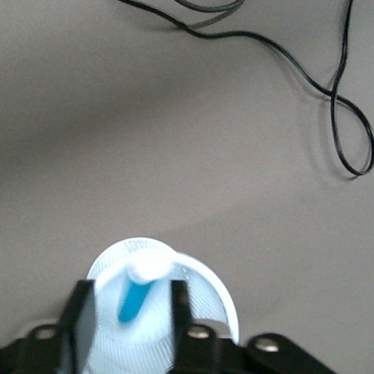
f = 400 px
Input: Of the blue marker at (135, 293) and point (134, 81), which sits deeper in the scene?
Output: point (134, 81)
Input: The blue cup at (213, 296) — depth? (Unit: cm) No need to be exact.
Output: 24 centimetres
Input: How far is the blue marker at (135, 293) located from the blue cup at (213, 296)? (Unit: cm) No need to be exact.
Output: 5 centimetres
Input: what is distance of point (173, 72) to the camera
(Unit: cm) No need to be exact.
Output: 32 centimetres
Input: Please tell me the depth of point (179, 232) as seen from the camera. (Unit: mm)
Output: 315 millimetres
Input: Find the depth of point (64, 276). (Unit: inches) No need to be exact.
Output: 11 inches
